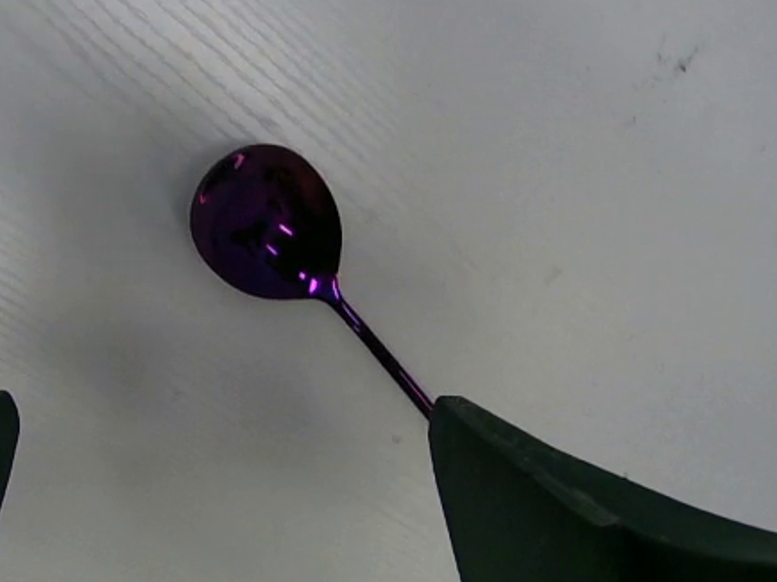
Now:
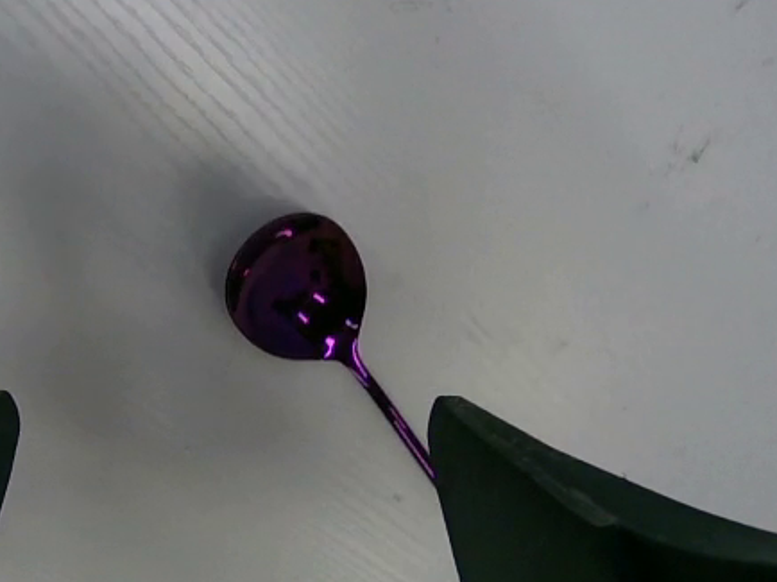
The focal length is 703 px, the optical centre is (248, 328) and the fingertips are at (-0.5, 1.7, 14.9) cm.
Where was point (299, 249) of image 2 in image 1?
[254, 178]
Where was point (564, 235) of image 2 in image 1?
[547, 158]
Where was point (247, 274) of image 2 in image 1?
[205, 209]
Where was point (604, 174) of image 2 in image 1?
[584, 91]
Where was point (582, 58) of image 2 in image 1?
out of view
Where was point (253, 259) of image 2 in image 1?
[206, 192]
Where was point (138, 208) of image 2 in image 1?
[105, 156]
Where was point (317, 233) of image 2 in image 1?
[269, 161]
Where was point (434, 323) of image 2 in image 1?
[417, 258]
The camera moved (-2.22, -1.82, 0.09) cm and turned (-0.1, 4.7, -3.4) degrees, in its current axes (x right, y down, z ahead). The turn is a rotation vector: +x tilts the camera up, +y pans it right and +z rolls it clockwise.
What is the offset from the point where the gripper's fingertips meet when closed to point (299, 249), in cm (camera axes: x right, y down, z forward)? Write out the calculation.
Match in image 1: (254, 178)
Lens distortion: small
Without the rotation = (254, 178) rotated by (0.1, -4.7, 3.4) degrees = (205, 175)
Parallax in x = 205 − 299 = -94 px
Pixels from centre = 205 − 248 = -43 px
Depth = (focal length × move right − pixels from centre × move ahead) / parallax = (703 × (-2.22) − (-43) × 0.09) / (-94) = (-1560.66 − (-3.87)) / (-94) = -1556.79 / (-94) = 16.6 cm
Right of the camera = (x − centre x) × depth / focal length = (299 − 248) × 16.6 / 703 = 1.2 cm
Down from the camera = (y − centre y) × depth / focal length = (249 − 328) × 16.6 / 703 = -1.9 cm
From the fingertips = (right, down, depth) − fingertips = (1.2, -1.9, 16.6) − (-0.5, 1.7, 14.9) = (1.7, -3.6, 1.7) cm
Would closing now pinch that exact spot? no
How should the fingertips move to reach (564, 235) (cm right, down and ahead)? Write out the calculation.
Match in image 1: (547, 158)
Lens distortion: small
Without the rotation = (547, 158) rotated by (0.1, -4.7, 3.4) degrees = (490, 178)
Parallax in x = 490 − 564 = -74 px
Pixels from centre = 490 − 248 = 242 px
Depth = (focal length × move right − pixels from centre × move ahead) / parallax = (703 × (-2.22) − 242 × 0.09) / (-74) = (-1560.66 − 21.78) / (-74) = -1582.44 / (-74) = 21.4 cm
Right of the camera = (x − centre x) × depth / focal length = (564 − 248) × 21.4 / 703 = 9.6 cm
Down from the camera = (y − centre y) × depth / focal length = (235 − 328) × 21.4 / 703 = -2.8 cm
From the fingertips = (right, down, depth) − fingertips = (9.6, -2.8, 21.4) − (-0.5, 1.7, 14.9) = (10.1, -4.5, 6.5) cm
Would closing now pinch that exact spot? no
